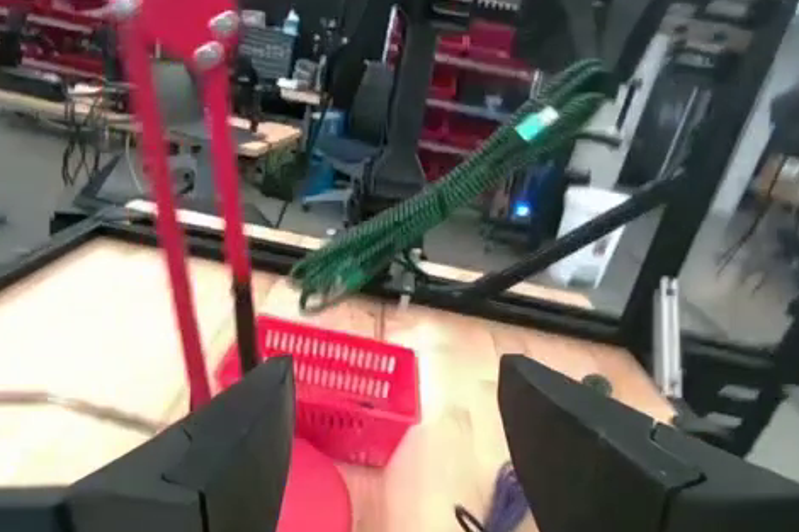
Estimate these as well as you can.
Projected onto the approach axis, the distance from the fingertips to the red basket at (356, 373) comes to 33 cm.
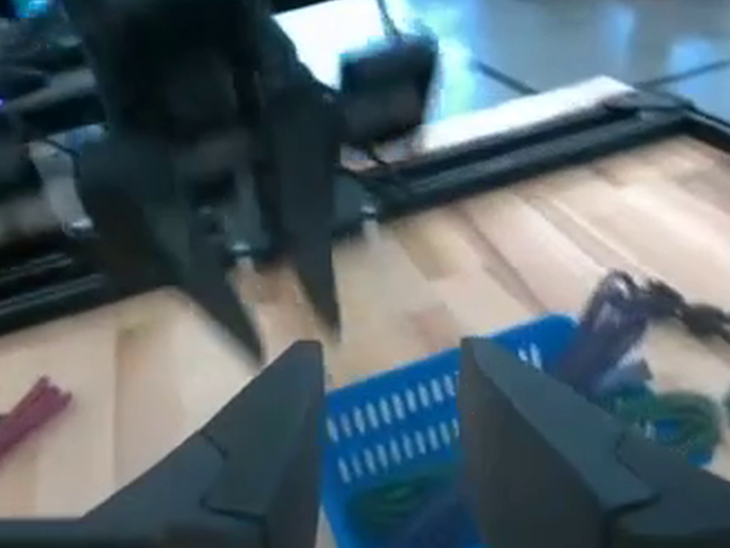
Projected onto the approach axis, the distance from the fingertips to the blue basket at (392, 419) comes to 22 cm.
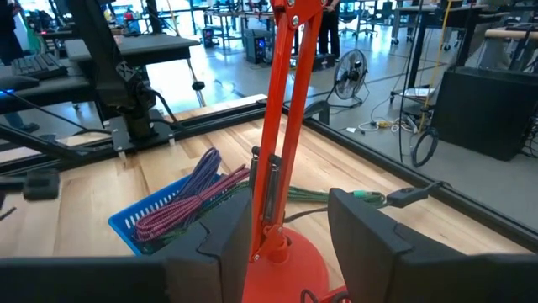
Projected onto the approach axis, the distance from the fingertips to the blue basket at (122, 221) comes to 20 cm.
